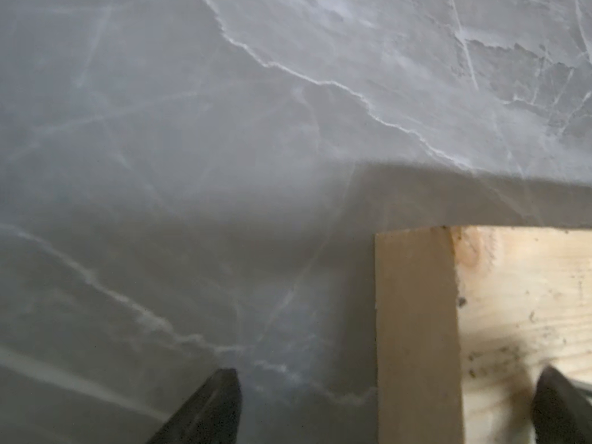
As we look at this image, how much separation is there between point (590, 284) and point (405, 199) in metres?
0.06

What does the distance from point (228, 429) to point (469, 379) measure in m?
0.06

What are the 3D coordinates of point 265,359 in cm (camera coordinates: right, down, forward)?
(-0.7, 3.4, 11.4)

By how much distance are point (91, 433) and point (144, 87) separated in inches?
3.04

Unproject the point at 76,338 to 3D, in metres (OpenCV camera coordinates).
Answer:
(-0.047, 0.023, 0.103)

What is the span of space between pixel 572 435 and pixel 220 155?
0.341 ft

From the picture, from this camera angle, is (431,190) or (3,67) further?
(431,190)

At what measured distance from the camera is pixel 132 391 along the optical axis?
0.10 m

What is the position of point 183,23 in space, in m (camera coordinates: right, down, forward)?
(-0.031, -0.054, 0.114)

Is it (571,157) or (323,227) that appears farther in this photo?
(571,157)

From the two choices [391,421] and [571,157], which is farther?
[571,157]

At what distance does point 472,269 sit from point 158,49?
0.10 meters

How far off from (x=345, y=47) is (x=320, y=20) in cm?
1.2

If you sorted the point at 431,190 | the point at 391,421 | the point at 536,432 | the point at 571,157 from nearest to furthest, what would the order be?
1. the point at 536,432
2. the point at 391,421
3. the point at 431,190
4. the point at 571,157

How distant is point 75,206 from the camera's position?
104 millimetres

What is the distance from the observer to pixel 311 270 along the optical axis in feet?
0.39

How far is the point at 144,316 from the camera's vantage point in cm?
10.7

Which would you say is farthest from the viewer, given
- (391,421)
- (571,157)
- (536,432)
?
(571,157)

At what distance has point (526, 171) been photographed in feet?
0.50

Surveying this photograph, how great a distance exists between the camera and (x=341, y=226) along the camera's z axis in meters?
0.12

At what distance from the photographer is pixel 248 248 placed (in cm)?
11.5

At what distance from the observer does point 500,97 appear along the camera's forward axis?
5.96 inches

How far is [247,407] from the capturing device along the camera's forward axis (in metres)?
0.11
